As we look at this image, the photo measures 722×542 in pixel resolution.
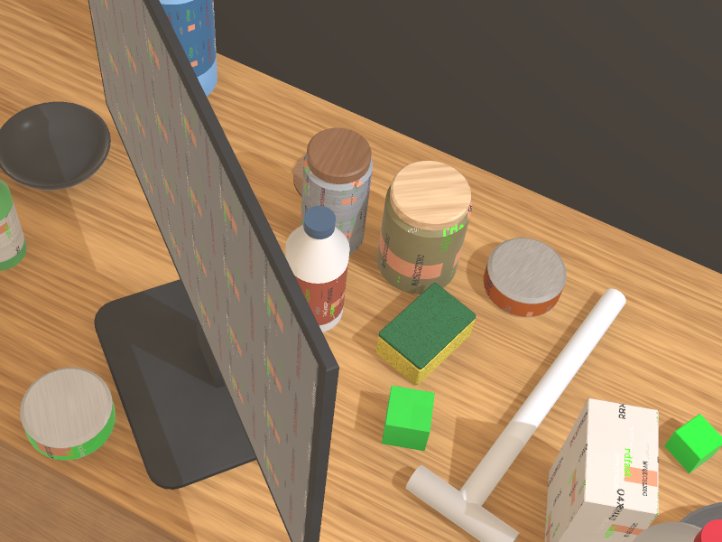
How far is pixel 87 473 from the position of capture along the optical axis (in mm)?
1014

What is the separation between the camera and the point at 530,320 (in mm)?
1148

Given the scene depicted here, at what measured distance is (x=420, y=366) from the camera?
106.0cm

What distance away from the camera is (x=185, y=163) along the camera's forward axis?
0.779m

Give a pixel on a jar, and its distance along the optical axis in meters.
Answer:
[338,180], 1.061 meters

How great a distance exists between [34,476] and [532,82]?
3.175 feet

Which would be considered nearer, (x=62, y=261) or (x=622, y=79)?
(x=62, y=261)

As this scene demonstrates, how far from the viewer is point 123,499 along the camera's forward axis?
1002mm

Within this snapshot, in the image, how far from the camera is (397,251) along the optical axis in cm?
110.2

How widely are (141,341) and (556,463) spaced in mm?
427

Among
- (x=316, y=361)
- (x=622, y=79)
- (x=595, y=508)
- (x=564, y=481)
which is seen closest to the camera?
(x=316, y=361)

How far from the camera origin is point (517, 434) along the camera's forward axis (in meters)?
1.042

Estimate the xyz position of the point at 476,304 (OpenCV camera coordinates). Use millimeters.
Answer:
(124, 36, 1154)

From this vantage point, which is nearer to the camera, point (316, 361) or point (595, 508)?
point (316, 361)

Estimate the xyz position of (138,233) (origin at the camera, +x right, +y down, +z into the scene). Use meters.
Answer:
(-0.243, -0.041, 1.174)

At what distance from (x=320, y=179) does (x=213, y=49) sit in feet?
0.931

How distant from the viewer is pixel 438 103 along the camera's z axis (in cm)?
164.6

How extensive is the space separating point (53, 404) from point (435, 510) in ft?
1.226

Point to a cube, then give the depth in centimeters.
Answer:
(694,443), 104.0 centimeters
